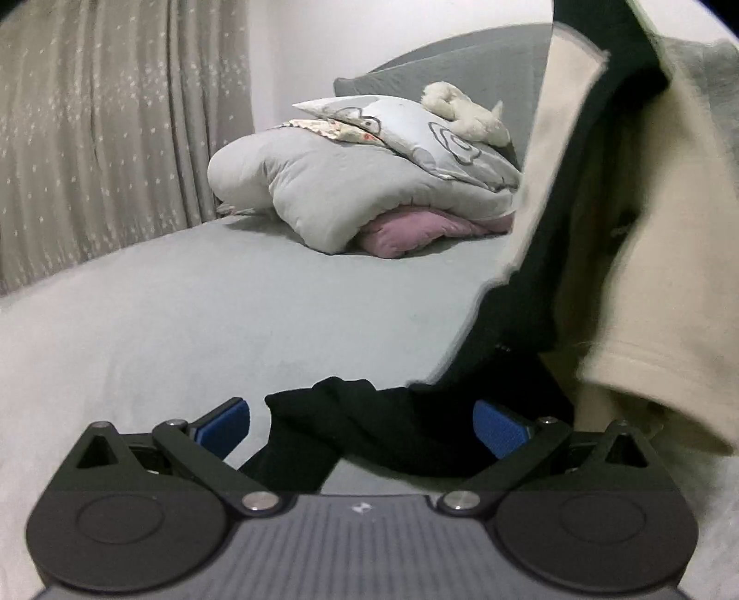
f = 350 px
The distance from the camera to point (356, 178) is 61.6 centimetres.
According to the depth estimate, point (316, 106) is 85.3 centimetres from the camera.
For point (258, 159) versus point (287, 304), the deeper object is point (258, 159).
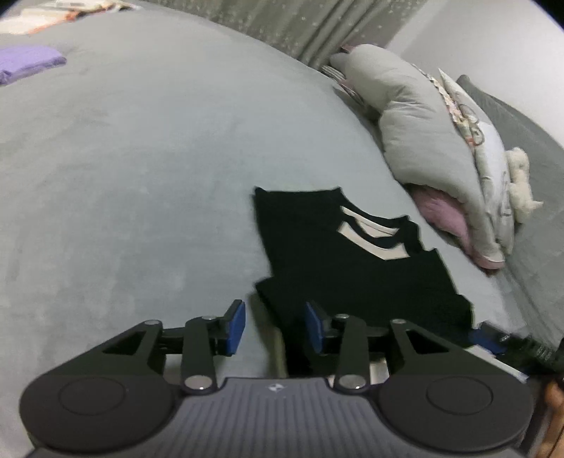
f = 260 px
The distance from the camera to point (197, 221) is 21.4 centimetres.
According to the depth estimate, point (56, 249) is 13.3 centimetres from the camera.
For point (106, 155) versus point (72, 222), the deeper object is point (106, 155).
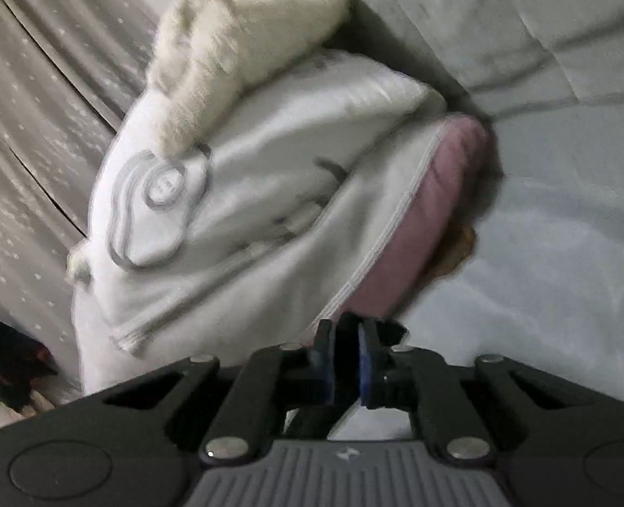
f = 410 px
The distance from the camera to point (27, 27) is 178.2 centimetres.
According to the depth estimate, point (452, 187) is 30.2 centimetres from the camera.
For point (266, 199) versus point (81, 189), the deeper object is point (81, 189).
